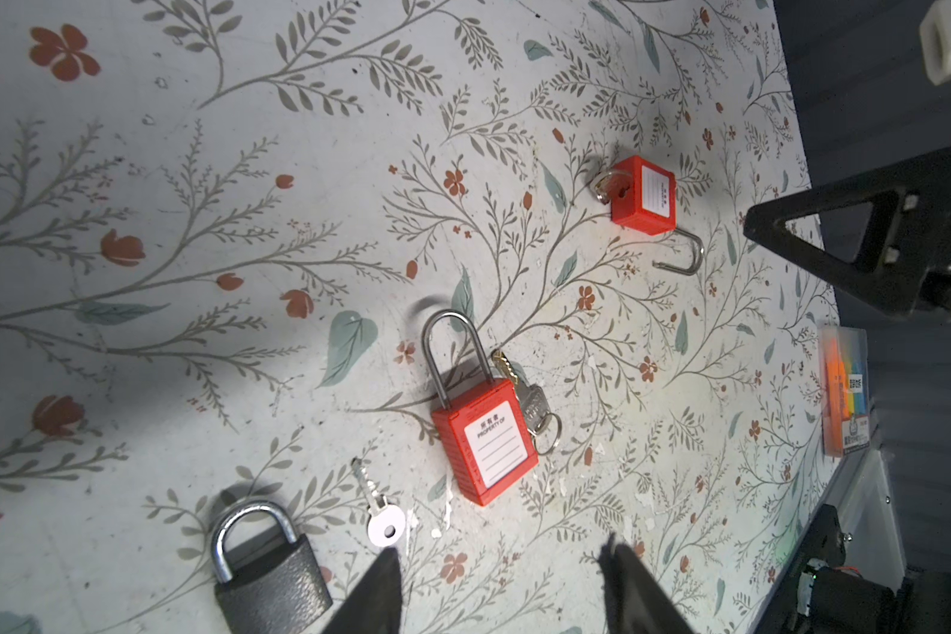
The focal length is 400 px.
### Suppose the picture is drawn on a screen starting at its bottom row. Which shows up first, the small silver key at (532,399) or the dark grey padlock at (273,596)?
the dark grey padlock

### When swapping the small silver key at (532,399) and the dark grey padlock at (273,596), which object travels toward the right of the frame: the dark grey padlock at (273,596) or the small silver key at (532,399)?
the dark grey padlock

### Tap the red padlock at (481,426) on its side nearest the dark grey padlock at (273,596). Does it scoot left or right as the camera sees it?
right

